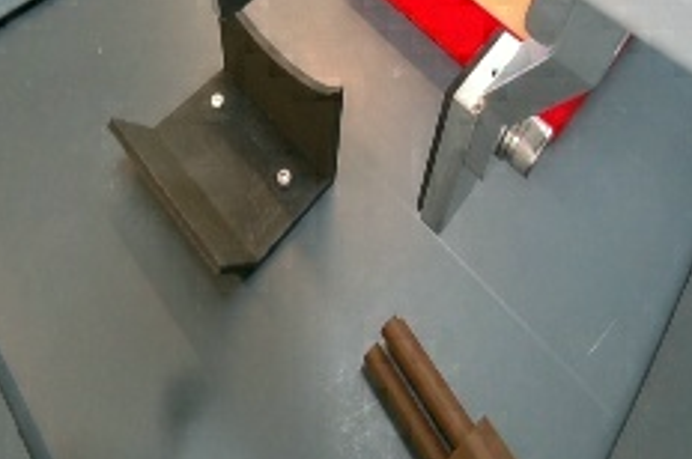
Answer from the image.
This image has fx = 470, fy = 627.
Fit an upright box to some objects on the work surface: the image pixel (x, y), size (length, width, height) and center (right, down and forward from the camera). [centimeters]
black curved bracket: [249, 153]; [11.7, 10.5, 5.9]; [-8.3, -5.4, 31.0] cm

